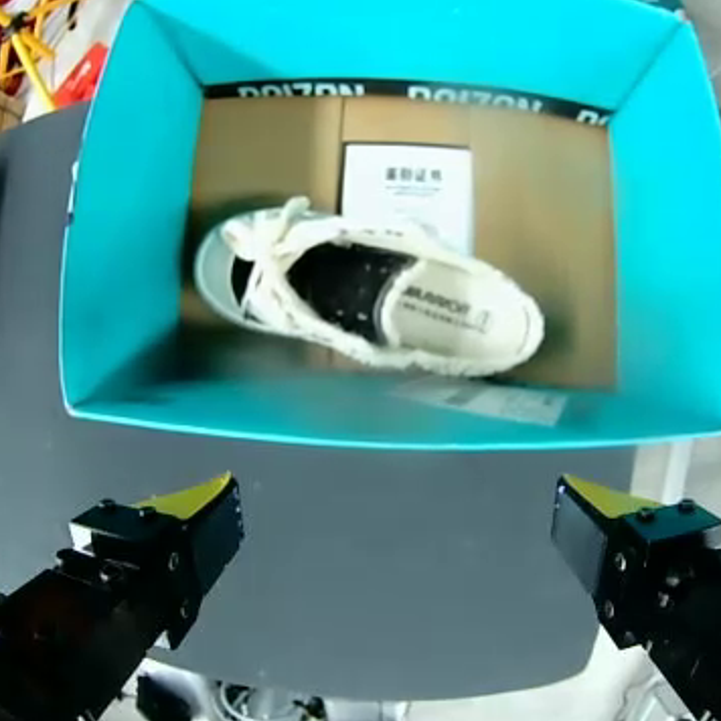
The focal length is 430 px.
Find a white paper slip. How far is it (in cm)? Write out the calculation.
Position in the image: (420, 183)
Endpoints: (342, 192), (473, 201)
Size in pixels = sqrt((473 - 342)**2 + (201 - 192)**2) = 131 px
Physical size ~ 11.0 cm
Distance = focal length * physical size / size in pixels = 430 * 11.0 / 131 = 36.1 cm
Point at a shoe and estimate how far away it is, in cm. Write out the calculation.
Position in the image: (387, 298)
Endpoints: (354, 360), (385, 230)
Size in pixels = sqrt((385 - 354)**2 + (360 - 230)**2) = 134 px
Physical size ~ 8.2 cm
Distance = focal length * physical size / size in pixels = 430 * 8.2 / 134 = 26.3 cm
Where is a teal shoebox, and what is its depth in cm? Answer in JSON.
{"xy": [203, 37], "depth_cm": 24.7}
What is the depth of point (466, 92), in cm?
32.0
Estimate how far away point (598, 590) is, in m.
0.08
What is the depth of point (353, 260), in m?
0.28
